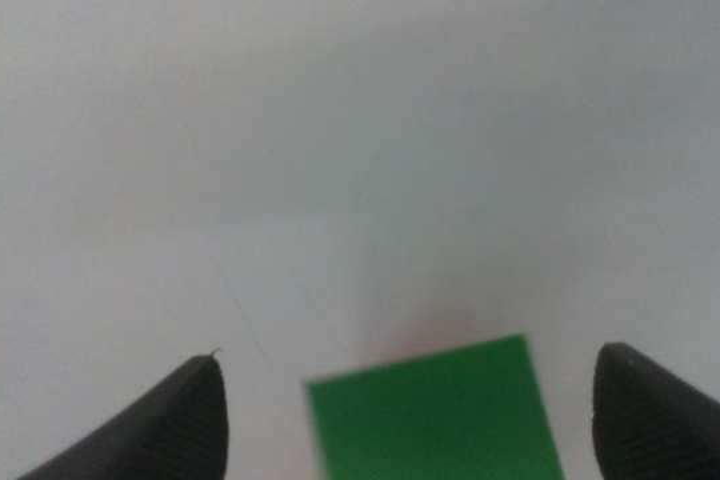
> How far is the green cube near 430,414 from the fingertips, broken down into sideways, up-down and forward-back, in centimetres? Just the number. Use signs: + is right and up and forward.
(0.4, -1.4, 1.0)
